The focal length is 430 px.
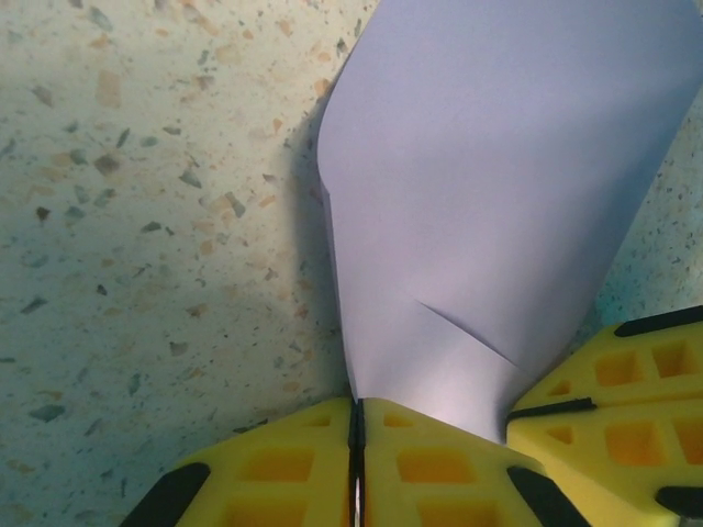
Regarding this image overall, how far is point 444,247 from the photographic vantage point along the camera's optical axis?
99 millimetres

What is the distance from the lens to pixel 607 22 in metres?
0.115

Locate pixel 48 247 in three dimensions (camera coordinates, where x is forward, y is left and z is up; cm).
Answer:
(6.5, 4.6, 0.2)

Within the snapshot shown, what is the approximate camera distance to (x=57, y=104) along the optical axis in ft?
0.207

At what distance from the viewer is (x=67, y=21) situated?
62 mm

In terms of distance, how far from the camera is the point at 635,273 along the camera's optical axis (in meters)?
0.141

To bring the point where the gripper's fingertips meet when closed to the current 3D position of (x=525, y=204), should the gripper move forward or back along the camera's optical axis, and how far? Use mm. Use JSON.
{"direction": "forward", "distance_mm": 17}

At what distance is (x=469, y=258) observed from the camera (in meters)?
0.103

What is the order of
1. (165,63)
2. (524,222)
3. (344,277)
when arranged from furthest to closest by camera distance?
(524,222) → (344,277) → (165,63)

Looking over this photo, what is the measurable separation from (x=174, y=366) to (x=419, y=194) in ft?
0.197

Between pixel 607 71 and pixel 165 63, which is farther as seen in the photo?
pixel 607 71

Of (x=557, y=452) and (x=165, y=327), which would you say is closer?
(x=165, y=327)

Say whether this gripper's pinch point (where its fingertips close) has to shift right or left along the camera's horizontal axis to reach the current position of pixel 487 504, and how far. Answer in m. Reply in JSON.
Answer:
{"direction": "right", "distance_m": 0.016}

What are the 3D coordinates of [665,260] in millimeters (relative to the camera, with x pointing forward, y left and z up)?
(148, -110, 1)

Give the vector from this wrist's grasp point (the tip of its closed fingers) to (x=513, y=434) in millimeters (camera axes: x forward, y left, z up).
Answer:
(15, -40, -10)

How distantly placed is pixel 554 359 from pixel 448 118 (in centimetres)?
7.7

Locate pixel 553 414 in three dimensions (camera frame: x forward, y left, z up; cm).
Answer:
(10.4, -5.0, -3.7)

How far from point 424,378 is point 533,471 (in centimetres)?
4.1

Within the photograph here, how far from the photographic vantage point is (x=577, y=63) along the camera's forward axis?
0.111 m

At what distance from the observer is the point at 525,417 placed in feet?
0.354

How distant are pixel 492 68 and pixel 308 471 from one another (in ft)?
0.304

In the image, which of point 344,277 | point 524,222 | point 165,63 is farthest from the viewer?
point 524,222

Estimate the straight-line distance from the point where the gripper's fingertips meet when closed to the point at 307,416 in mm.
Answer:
18

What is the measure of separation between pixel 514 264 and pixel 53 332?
101 mm

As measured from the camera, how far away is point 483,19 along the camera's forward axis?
0.094 meters

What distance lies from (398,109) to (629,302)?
0.354ft

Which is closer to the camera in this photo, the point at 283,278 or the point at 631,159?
the point at 283,278
